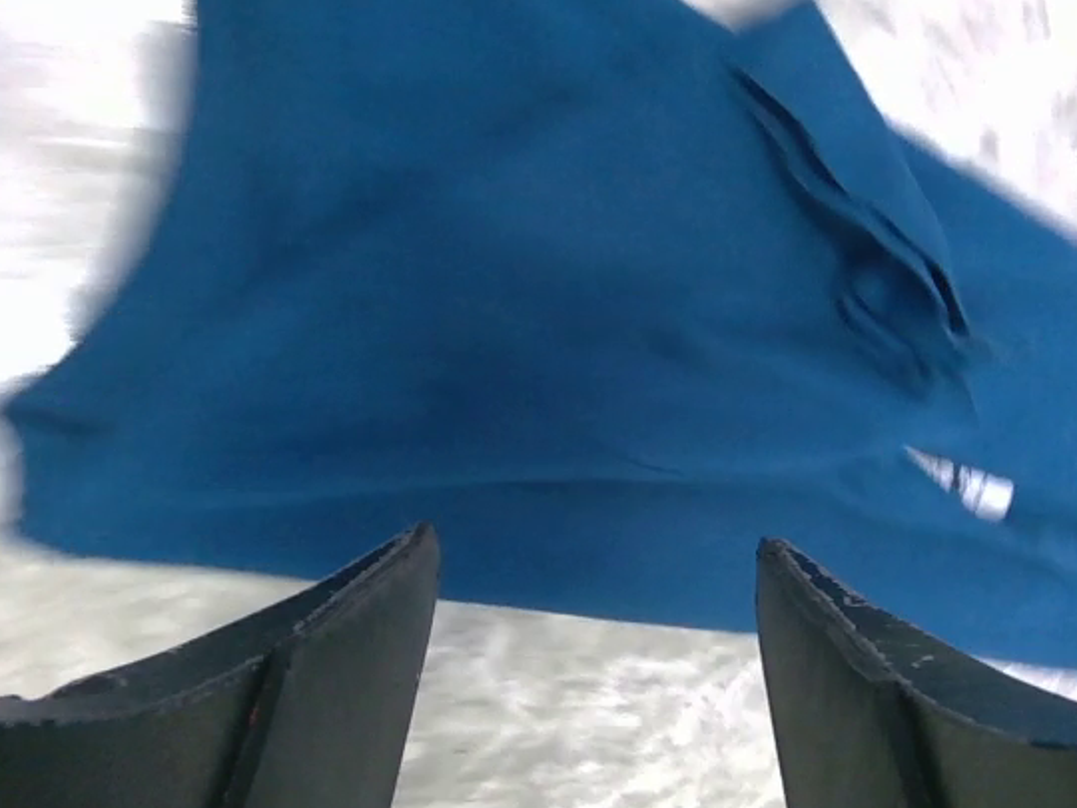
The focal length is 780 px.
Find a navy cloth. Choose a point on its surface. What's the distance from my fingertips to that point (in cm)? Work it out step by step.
Where the fingertips would meet: pixel (594, 553), depth ≈ 14.9 cm
Navy cloth: pixel (563, 270), depth ≈ 22.9 cm
Forward = object depth − fingertip depth = 22.9 − 14.9 = 8.0 cm
Right of the fingertips ≈ -1.2 cm
Down from the fingertips ≈ -7.3 cm
Total distance = √(forward² + right² + down²) = √(8.0² + (-1.2)² + (-7.3)²) = 10.9 cm
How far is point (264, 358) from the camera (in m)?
0.208
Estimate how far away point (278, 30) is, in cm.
18.3
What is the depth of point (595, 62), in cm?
21.1
